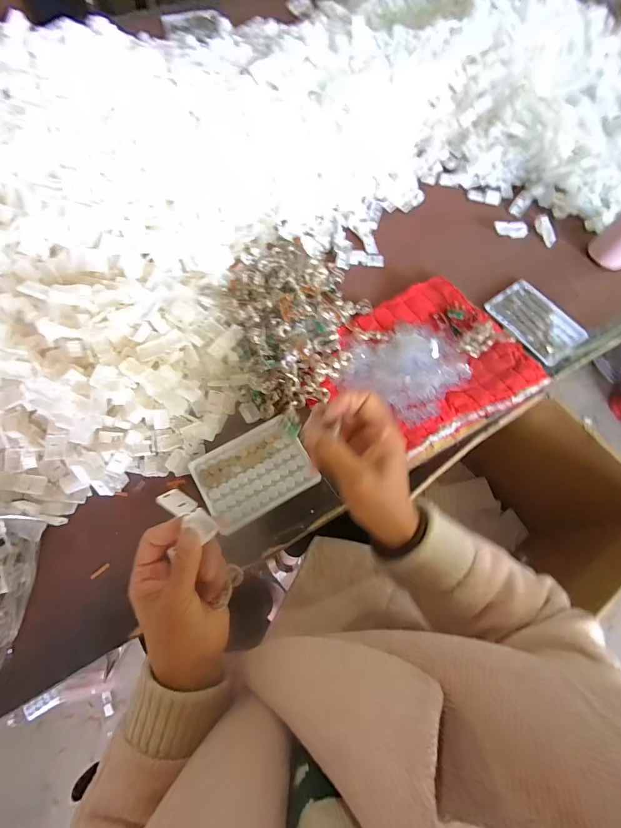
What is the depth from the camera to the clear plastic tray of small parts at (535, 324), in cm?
55.7
